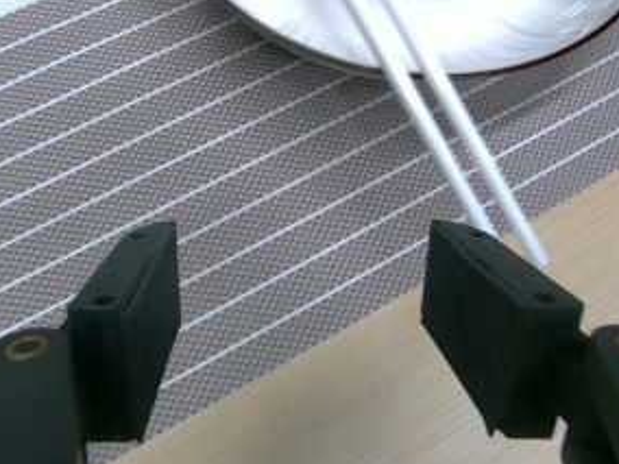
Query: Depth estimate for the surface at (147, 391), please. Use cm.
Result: 7.9
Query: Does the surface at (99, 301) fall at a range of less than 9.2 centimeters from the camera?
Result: Yes
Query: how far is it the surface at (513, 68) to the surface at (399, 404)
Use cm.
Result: 10.9
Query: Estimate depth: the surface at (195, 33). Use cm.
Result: 16.6
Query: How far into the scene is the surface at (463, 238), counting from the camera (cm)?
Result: 9.5
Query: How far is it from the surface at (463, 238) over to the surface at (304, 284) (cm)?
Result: 7.1
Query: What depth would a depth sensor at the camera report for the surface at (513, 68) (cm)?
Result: 14.4
